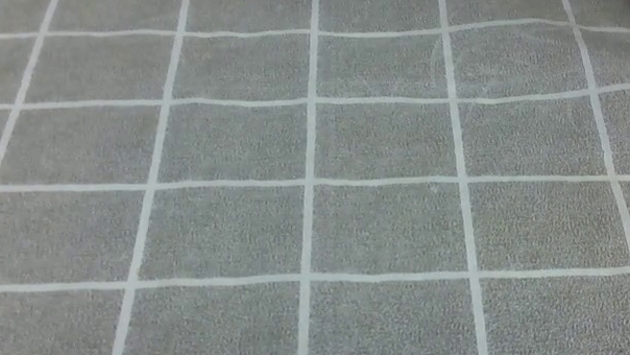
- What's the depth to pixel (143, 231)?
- about 28.1 cm
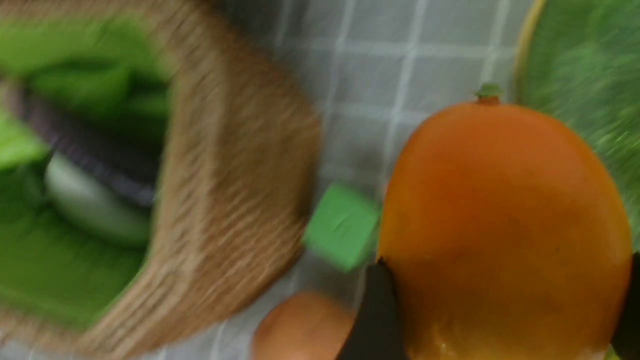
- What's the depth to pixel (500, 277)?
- about 9.2 cm
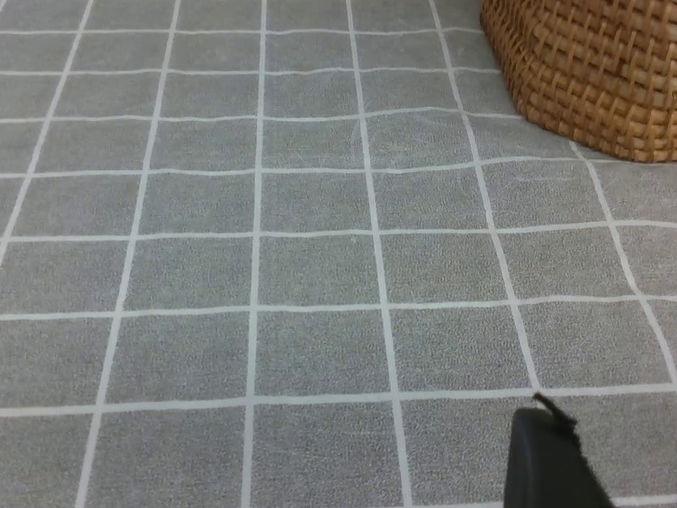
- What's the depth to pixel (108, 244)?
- about 28.3 cm
